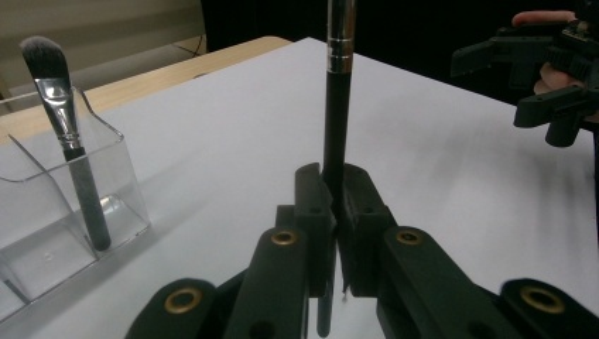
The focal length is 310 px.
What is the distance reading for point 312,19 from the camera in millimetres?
1198

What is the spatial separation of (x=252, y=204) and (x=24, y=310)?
16.2 centimetres

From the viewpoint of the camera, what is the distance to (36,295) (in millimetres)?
188

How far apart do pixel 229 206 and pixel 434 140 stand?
0.870 feet

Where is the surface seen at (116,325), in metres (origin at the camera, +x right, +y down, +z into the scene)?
(-0.112, 0.096, 0.186)

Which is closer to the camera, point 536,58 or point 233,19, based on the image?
point 536,58

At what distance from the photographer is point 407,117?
418mm

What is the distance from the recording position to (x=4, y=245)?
0.525 feet

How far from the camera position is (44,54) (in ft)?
0.607

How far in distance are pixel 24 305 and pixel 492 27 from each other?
1.024 m

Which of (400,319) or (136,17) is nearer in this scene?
(400,319)

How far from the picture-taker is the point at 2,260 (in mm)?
163

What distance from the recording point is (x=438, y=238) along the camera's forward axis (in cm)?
26.5

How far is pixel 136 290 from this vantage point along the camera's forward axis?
203 millimetres

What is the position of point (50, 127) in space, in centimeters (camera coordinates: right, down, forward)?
(-16.6, -2.8, 20.1)

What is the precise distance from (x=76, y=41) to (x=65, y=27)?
6.3cm

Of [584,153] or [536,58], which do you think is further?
[584,153]
